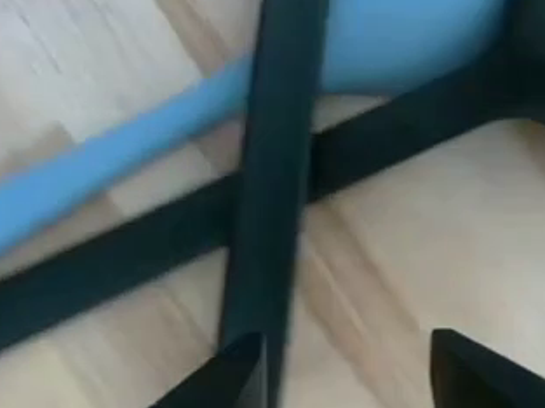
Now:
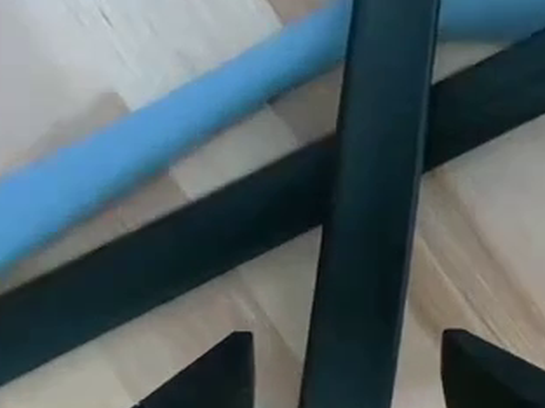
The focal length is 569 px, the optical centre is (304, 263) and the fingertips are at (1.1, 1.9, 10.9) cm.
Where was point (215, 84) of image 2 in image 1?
[147, 124]
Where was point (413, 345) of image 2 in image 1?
[307, 340]
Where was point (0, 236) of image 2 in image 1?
out of view
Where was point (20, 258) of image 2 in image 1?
out of view
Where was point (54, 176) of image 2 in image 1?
[11, 197]
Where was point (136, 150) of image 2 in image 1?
[84, 175]
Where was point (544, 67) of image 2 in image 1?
[404, 124]
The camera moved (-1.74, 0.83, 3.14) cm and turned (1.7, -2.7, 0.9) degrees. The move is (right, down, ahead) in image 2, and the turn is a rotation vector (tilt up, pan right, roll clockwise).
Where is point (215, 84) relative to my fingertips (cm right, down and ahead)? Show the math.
Match in image 1: (147, 124)
Lens distortion: small
Without the rotation = (147, 124) rotated by (-1.7, 2.7, -0.9) degrees = (174, 146)
Parallax in y = 146 - 84 = 62 px
Pixels from centre = 146 - 263 = -117 px
Depth = (focal length * move down - pixels from centre * move ahead) / parallax = (569 * 0.83 - (-117) * 3.14) / 62 = (472.27 - (-367.38)) / 62 = 839.65 / 62 = 13.5 cm
Right of the camera = (x - centre x) * depth / focal length = (215 - 304) * 13.5 / 569 = -2.1 cm
Down from the camera = (y - centre y) * depth / focal length = (84 - 263) * 13.5 / 569 = -4.2 cm
From the fingertips = (right, down, depth) - fingertips = (-2.1, -4.2, 13.5) - (1.1, 1.9, 10.9) = (-3.2, -6.1, 2.6) cm
Between the fingers? no
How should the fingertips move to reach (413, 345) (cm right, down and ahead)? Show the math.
Match in image 1: (307, 340)
Lens distortion: small
Without the rotation = (307, 340) rotated by (-1.7, 2.7, -0.9) degrees = (335, 357)
Parallax in x = 335 - 413 = -78 px
Pixels from centre = 335 - 304 = 31 px
Depth = (focal length * move right - pixels from centre * move ahead) / parallax = (569 * (-1.74) - 31 * 3.14) / (-78) = (-990.06 - 97.34) / (-78) = -1087.4 / (-78) = 13.9 cm
Right of the camera = (x - centre x) * depth / focal length = (413 - 304) * 13.9 / 569 = 2.7 cm
Down from the camera = (y - centre y) * depth / focal length = (345 - 263) * 13.9 / 569 = 2.0 cm
From the fingertips = (right, down, depth) - fingertips = (2.7, 2.0, 13.9) - (1.1, 1.9, 10.9) = (1.6, 0.1, 3.0) cm
Between the fingers? no
